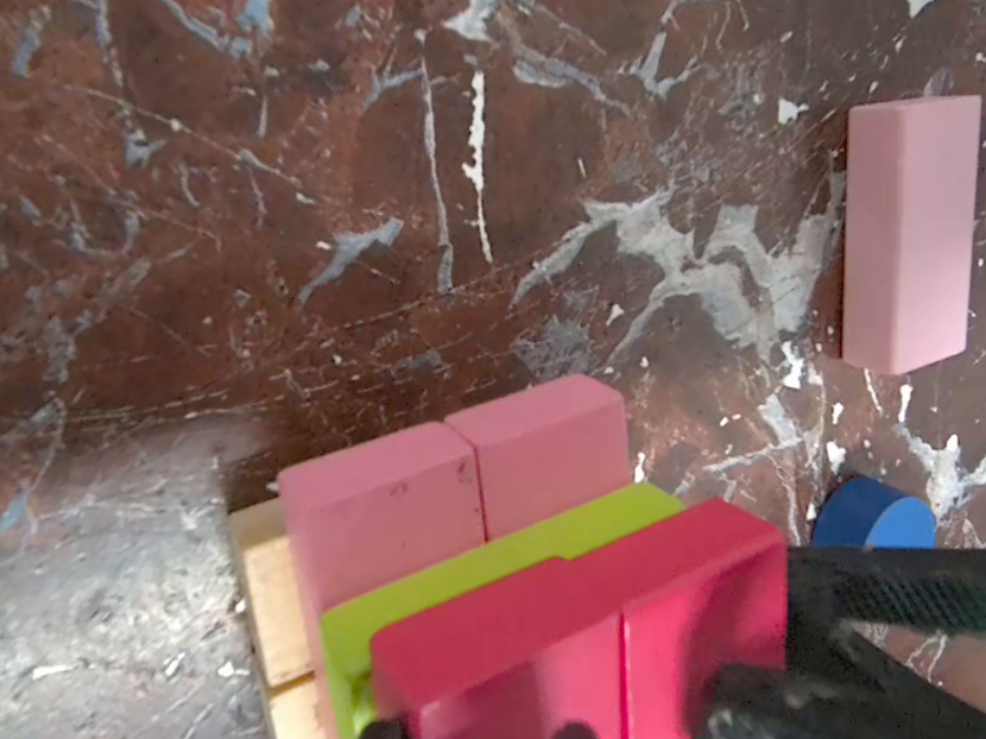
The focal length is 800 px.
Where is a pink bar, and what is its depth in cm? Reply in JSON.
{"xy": [912, 144], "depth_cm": 18.3}
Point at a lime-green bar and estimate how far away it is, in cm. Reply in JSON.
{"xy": [571, 535], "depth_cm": 12.6}
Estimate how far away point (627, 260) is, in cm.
17.0
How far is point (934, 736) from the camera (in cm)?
9.0
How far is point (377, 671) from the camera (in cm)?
9.9
